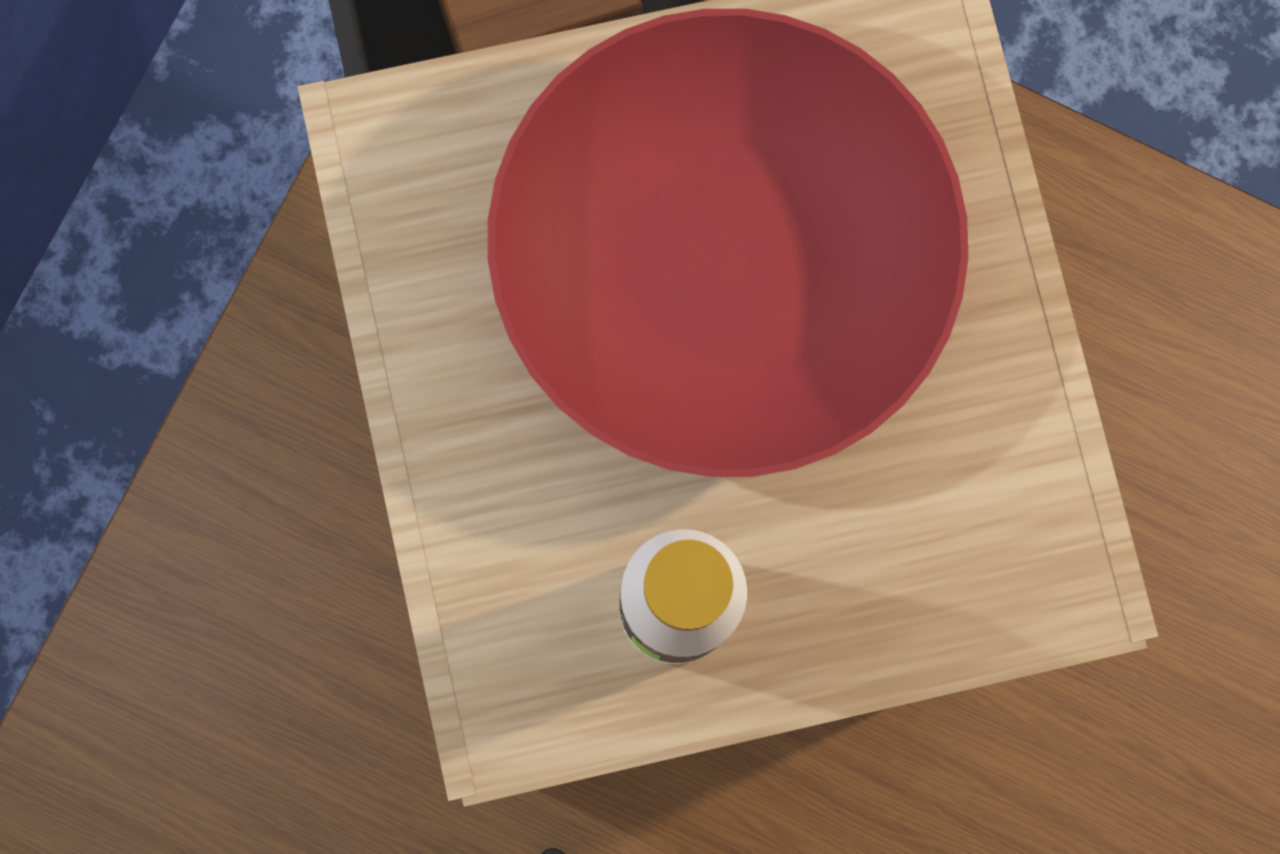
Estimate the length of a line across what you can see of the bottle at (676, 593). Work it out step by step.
Real size ≈ 4.4 cm
Edge pixels: (635, 552), (724, 640)
Apparent size = √((724 - 635)² + (640 - 552)²) = 125 px
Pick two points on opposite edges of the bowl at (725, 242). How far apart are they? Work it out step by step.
Real size ≈ 18.5 cm
Edge pixels: (488, 242), (967, 242)
Apparent size = 967 - 488 = 479 px
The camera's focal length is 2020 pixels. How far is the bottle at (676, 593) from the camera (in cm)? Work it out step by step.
Distance = focal length × real size / apparent size = 2020 × 4.4 / 125 = 71.1 cm
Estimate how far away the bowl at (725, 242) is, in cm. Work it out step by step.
Distance = focal length × real size / apparent size = 2020 × 18.5 / 479 = 78.0 cm
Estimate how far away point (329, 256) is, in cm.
133.0
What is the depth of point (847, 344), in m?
0.805
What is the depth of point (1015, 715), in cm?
129.2
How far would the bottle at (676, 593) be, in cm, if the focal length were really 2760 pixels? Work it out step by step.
Distance = focal length × real size / apparent size = 2760 × 4.4 / 125 = 97.2 cm
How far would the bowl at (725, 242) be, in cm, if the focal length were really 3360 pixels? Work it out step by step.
Distance = focal length × real size / apparent size = 3360 × 18.5 / 479 = 129.8 cm
